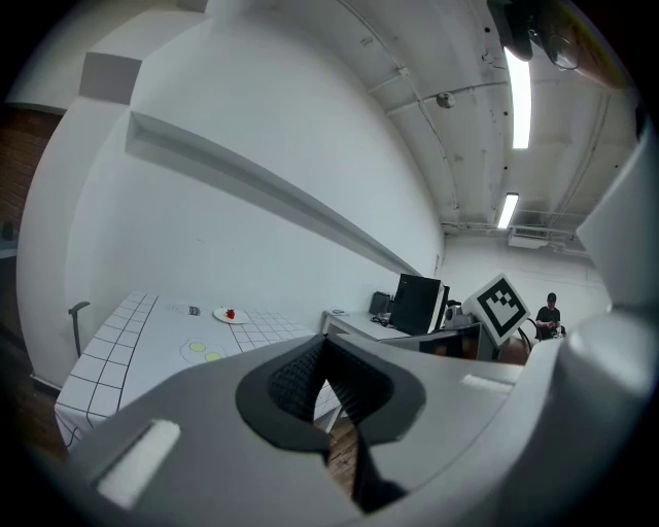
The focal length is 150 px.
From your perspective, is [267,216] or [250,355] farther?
[267,216]

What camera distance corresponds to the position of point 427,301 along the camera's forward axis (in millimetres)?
1066

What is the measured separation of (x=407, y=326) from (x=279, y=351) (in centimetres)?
132.5

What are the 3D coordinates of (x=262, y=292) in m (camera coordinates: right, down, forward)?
(-0.411, 0.195, 0.907)

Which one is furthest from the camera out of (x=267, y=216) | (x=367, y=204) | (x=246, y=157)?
(x=367, y=204)

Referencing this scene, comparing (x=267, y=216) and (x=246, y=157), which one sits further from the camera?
(x=267, y=216)

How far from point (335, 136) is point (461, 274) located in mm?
4849

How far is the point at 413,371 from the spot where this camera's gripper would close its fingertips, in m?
0.062

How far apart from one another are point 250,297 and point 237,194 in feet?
1.996

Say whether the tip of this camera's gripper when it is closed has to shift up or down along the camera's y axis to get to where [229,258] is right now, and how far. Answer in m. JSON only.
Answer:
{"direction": "up", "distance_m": 0.068}

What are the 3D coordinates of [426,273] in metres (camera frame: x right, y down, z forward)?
(1.943, 0.235, 2.771)

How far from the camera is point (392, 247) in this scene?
5.437ft

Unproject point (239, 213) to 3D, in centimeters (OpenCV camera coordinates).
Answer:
(-49.8, -26.8, 77.9)

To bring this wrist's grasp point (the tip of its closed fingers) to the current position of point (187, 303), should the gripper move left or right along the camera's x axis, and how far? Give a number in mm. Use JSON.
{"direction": "left", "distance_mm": 618}

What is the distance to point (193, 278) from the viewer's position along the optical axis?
648 mm

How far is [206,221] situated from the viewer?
0.671 metres

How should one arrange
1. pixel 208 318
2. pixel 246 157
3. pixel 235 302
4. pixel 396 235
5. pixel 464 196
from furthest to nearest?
pixel 464 196 → pixel 396 235 → pixel 235 302 → pixel 246 157 → pixel 208 318

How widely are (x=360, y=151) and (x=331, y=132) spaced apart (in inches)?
14.36

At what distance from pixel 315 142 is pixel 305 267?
87.1cm

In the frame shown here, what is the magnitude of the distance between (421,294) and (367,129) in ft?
5.426

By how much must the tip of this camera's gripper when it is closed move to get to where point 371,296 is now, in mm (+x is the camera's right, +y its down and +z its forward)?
(476, 351, 1595)

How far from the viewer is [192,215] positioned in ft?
2.031

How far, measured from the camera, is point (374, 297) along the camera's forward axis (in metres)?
1.722

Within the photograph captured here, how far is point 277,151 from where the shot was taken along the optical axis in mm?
733

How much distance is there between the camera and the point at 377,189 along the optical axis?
4.592ft

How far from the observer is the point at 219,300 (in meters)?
0.745

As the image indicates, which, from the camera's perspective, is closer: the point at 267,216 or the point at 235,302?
the point at 235,302
